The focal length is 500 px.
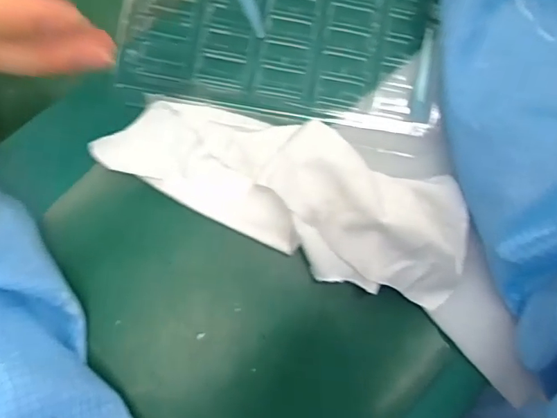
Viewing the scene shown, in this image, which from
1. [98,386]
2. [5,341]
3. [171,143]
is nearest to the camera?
[5,341]

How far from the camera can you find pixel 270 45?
13.70 inches

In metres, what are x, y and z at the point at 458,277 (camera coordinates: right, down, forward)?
(0.121, 0.046, 0.331)

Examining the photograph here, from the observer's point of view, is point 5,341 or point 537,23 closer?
point 5,341

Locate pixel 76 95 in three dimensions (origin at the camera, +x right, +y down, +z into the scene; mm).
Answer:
(-137, -78, 337)

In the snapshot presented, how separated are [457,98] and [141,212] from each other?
22.3cm

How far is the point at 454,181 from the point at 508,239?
0.167 feet

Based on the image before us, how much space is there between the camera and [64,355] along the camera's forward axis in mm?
295

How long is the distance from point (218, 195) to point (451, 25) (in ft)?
0.62

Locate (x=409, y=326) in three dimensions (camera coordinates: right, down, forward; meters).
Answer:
(0.088, 0.079, 0.331)

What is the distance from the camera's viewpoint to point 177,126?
1.112 feet

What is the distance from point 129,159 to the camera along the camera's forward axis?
1.088ft

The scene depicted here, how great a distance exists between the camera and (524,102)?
11.89 inches

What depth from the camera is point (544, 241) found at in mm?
297

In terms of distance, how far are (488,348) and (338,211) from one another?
0.14 metres

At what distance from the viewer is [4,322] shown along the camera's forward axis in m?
0.28

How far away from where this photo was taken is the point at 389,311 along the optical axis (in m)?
0.33

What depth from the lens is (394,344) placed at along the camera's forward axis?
0.33 m

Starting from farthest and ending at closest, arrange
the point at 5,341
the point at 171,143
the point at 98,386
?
the point at 171,143
the point at 98,386
the point at 5,341

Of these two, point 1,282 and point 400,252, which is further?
point 400,252

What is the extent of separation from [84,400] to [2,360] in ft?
0.17

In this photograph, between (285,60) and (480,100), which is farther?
(285,60)

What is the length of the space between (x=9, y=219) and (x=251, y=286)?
15.9cm
